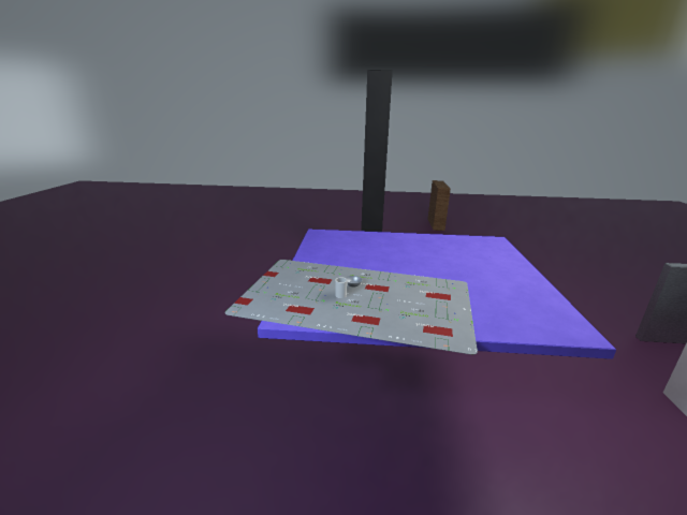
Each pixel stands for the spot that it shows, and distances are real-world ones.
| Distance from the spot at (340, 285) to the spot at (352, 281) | 11.4 cm |
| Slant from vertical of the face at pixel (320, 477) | 90 degrees |
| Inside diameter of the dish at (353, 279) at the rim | 5.1 cm |
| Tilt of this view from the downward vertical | 67 degrees |
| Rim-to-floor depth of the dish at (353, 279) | 1.4 cm |
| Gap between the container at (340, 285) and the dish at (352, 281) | 3.8 cm |
